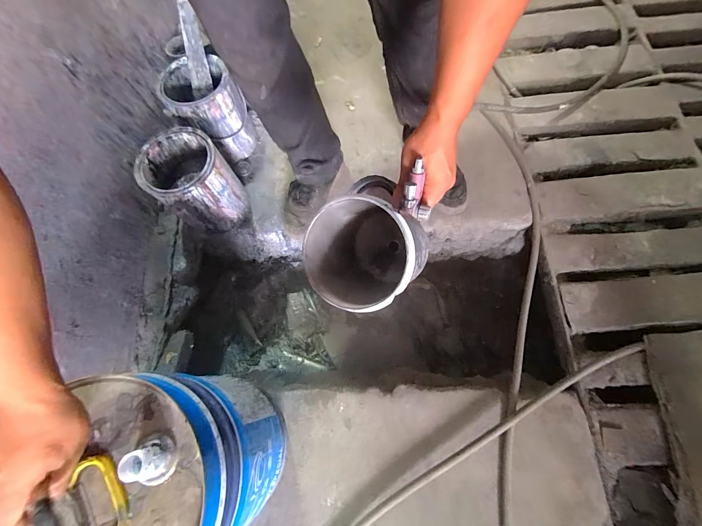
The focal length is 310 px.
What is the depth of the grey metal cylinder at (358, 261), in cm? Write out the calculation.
Endpoints: (303, 253), (427, 253)
Real span ~ 12.6 cm
Span in the image = 427 - 303 = 124 px
Depth = focal length * real span / span in the image = 310 * 12.6 / 124 = 31.5 cm
